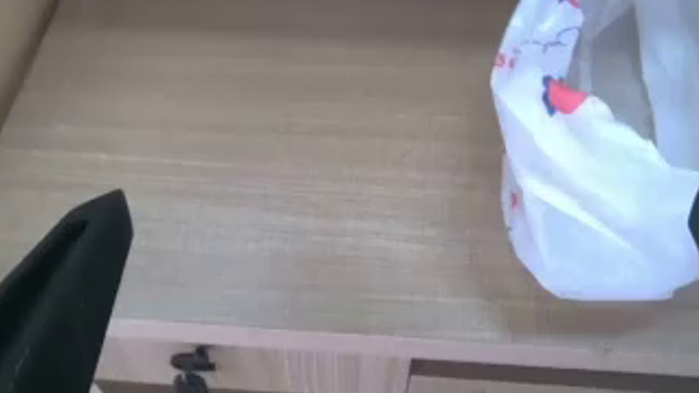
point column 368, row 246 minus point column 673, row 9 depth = -76 mm
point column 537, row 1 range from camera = 441 mm
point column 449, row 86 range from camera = 538 mm
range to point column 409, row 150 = 501 mm
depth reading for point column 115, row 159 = 490 mm
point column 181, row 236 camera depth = 454 mm
